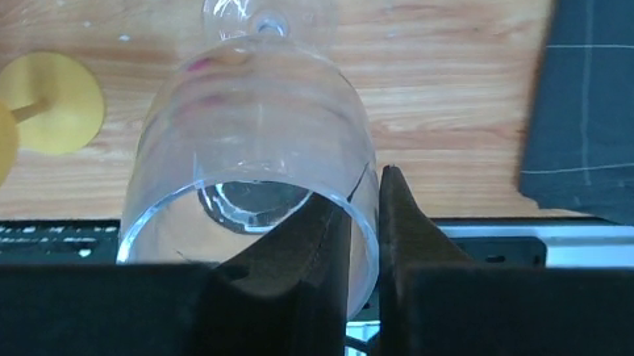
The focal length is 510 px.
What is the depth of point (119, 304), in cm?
3.2
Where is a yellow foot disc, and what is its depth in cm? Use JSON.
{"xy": [49, 80], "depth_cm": 35.6}
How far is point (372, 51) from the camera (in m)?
0.381
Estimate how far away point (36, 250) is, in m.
0.384
